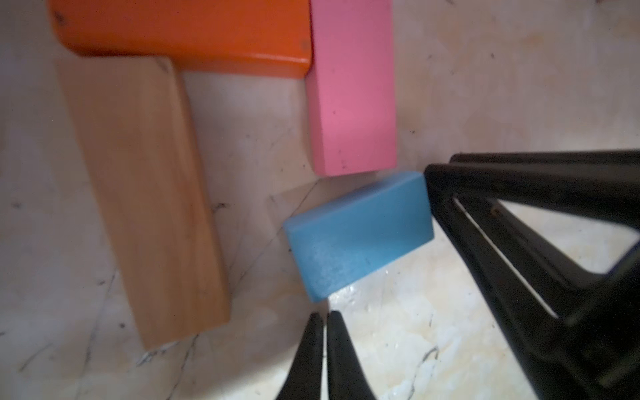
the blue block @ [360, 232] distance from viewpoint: 8.2 centimetres
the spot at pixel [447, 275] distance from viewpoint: 12.1 centimetres
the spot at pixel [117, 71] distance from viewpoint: 5.6 centimetres
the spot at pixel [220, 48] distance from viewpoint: 6.1 centimetres
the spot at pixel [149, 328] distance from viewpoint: 6.6 centimetres
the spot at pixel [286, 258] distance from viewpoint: 9.0 centimetres
